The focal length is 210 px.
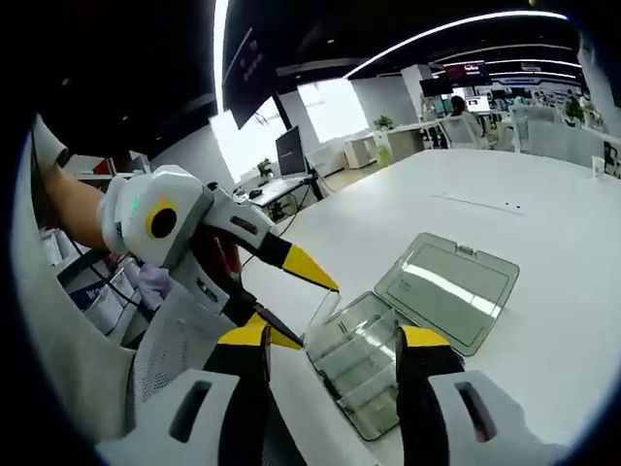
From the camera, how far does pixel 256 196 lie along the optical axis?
1043 millimetres

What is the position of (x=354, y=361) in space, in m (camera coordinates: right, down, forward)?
(0.036, 0.159, 0.223)

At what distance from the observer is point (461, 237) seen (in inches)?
13.57

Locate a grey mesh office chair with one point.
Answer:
(169, 335)

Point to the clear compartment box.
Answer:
(359, 355)

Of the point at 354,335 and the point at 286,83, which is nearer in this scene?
the point at 354,335

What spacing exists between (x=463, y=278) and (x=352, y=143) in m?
4.532

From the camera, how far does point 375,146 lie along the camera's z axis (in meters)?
4.102

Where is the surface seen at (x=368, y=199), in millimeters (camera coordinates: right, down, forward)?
(147, -128, 703)

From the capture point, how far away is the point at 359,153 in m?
4.312

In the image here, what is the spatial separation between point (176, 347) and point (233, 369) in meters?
0.238

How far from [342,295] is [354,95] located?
5467mm

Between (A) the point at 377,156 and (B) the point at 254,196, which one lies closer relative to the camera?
(B) the point at 254,196

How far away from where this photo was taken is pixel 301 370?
240mm

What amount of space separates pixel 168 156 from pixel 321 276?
4858 mm

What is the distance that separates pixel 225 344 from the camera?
8.0cm

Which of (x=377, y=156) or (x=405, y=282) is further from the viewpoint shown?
(x=377, y=156)

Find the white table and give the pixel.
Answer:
[543,194]

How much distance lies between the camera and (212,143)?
11.393 feet

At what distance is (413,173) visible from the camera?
31.24 inches
